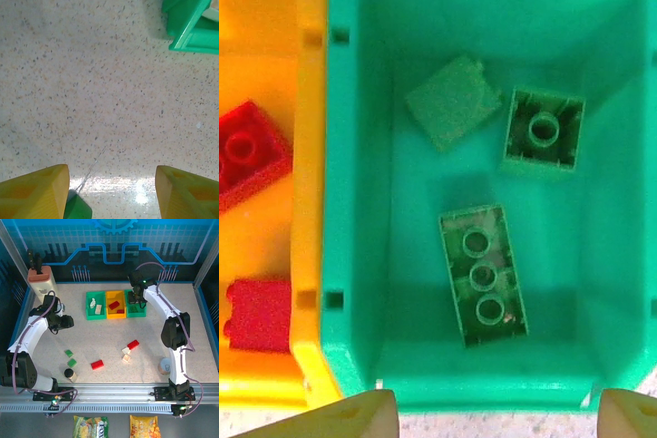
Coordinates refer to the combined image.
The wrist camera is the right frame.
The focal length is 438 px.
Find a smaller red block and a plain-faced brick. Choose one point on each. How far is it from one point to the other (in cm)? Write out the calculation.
Smaller red block: pixel (258, 311), depth ≈ 18.7 cm
Plain-faced brick: pixel (456, 103), depth ≈ 20.9 cm
Offset in the image plane ≈ 12.8 cm
Depth offset = 20.9 − 18.7 = 2.2 cm
Total distance = √(offset in the image plane² + depth offset²) = √(12.8² + 2.2²) = 13.0 cm
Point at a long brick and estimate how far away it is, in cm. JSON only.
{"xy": [482, 272], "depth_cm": 20.6}
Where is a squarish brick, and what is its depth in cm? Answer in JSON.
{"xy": [545, 129], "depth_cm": 19.2}
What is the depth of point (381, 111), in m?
0.190
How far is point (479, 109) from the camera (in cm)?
21.0
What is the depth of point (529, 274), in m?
0.226
